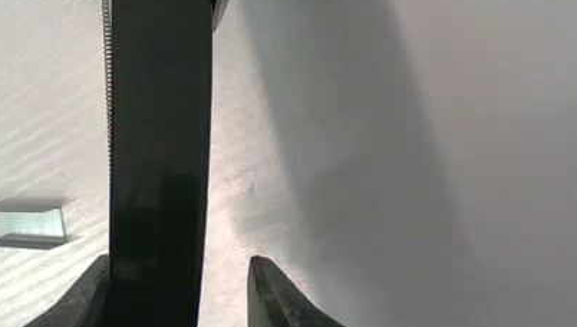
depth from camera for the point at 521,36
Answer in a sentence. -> The point at 521,36 sits 12.9 centimetres from the camera.
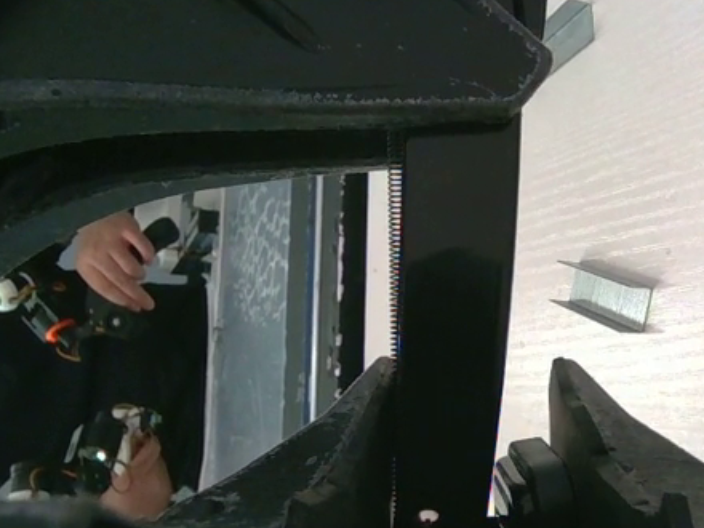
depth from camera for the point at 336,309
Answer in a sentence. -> The point at 336,309 sits 42.5 centimetres from the camera.
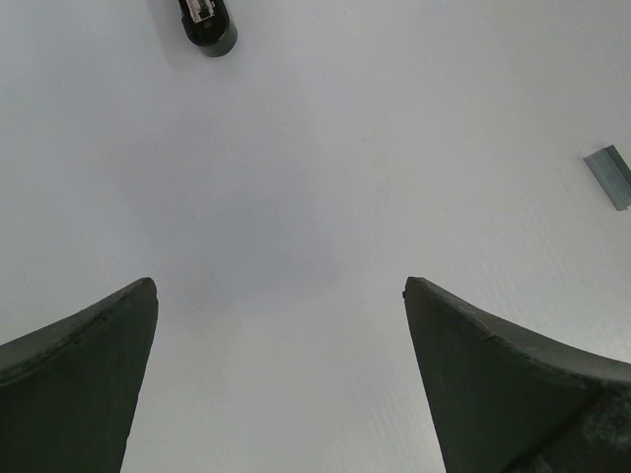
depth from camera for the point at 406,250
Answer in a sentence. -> The point at 406,250 sits 25.1 centimetres from the camera.
